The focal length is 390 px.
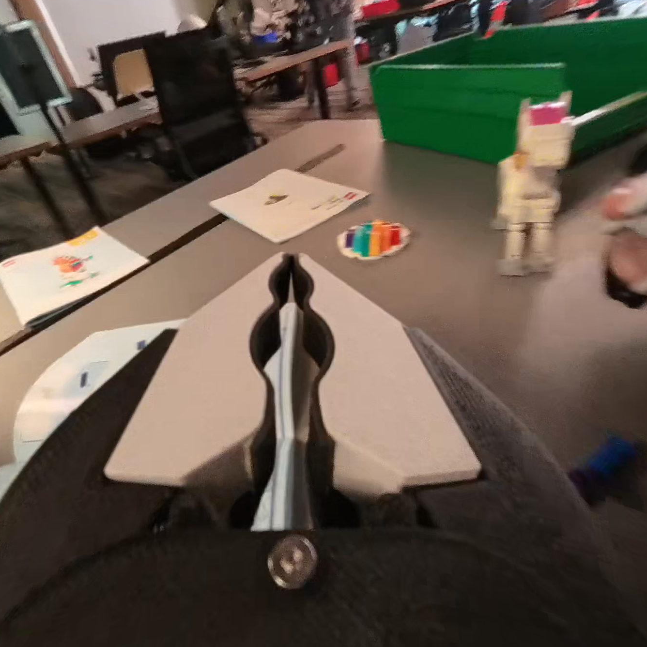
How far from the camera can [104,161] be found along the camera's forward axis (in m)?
4.29

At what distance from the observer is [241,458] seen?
69mm

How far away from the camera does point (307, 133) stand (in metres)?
0.69

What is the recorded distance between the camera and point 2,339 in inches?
13.07

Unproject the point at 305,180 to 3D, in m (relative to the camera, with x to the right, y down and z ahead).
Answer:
(-0.027, -0.192, 0.500)

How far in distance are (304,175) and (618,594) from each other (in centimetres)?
51.9

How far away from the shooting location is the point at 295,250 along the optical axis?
0.37 metres

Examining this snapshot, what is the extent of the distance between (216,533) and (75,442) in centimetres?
3.3

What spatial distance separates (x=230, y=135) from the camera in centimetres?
207.5

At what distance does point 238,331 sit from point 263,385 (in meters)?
0.02

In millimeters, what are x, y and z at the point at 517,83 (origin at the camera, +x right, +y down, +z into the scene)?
(180, -229, 365)

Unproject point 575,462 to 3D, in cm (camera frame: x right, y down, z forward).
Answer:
(11.0, 6.0, 18.8)

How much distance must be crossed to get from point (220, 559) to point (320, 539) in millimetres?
13

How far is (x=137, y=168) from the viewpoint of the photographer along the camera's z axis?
3786 mm

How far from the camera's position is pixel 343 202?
0.43 meters

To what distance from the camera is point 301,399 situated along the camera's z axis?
0.774ft
